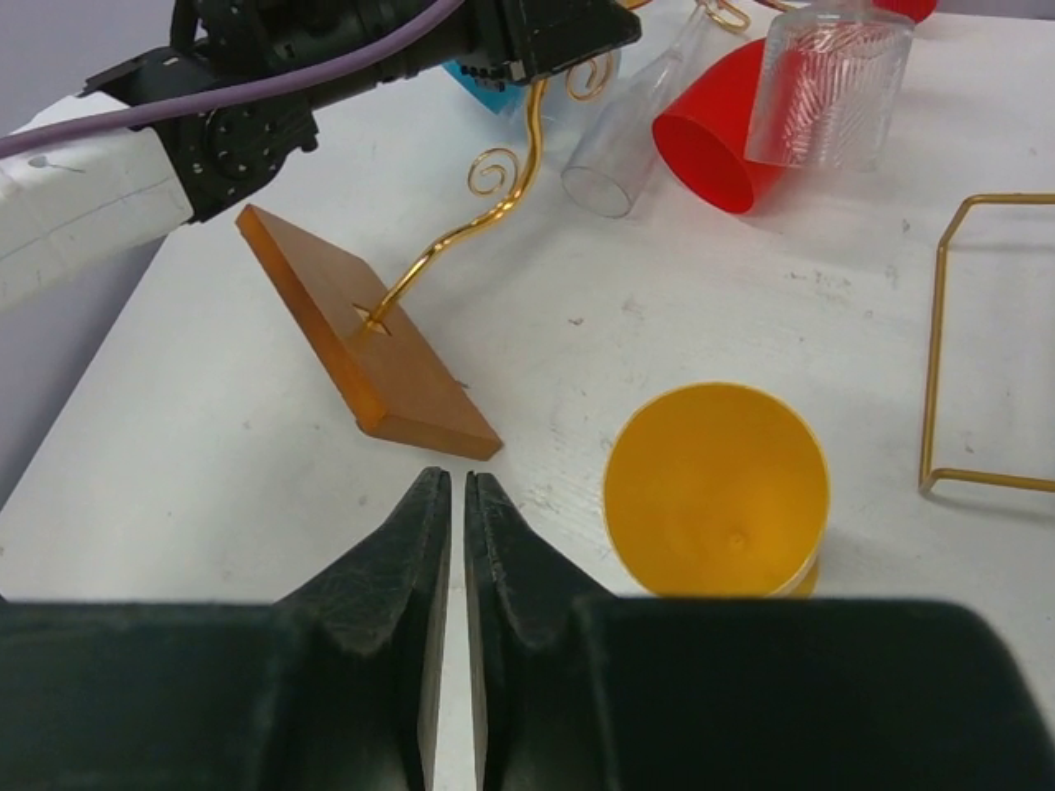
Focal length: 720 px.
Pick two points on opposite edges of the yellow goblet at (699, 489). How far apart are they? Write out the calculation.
Physical span ≈ 8.0 cm
Edge pixels: (602, 489), (829, 489)
Span in the image = 829 - 602 = 227 px
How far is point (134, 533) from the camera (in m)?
0.598
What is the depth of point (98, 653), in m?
0.032
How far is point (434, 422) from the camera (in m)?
0.415
